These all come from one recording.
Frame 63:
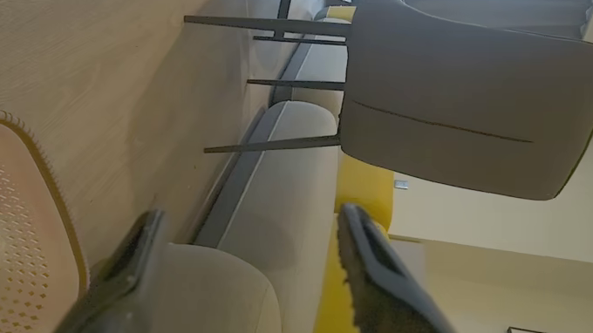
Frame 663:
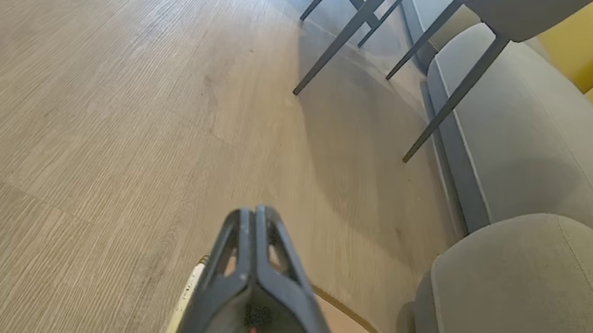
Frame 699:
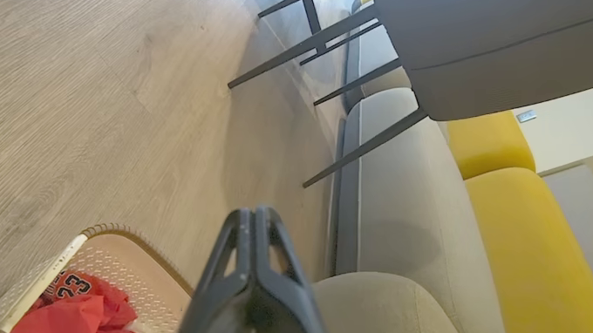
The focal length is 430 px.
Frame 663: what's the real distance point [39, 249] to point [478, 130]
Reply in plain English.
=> Close to 121.3 centimeters.
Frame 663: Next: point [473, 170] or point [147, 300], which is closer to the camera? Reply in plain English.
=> The nearer one is point [147, 300].
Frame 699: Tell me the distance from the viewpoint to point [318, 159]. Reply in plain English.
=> The camera is 148.9 centimeters from point [318, 159].
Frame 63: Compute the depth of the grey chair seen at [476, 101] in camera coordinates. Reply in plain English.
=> Roughly 97.3 centimeters from the viewpoint.
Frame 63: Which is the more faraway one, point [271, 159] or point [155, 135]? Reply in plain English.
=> Point [271, 159] is more distant.
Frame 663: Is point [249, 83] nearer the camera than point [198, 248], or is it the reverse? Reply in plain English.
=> Point [198, 248], by the look of it.
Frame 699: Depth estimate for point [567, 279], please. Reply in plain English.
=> Looks like 163.7 centimeters.
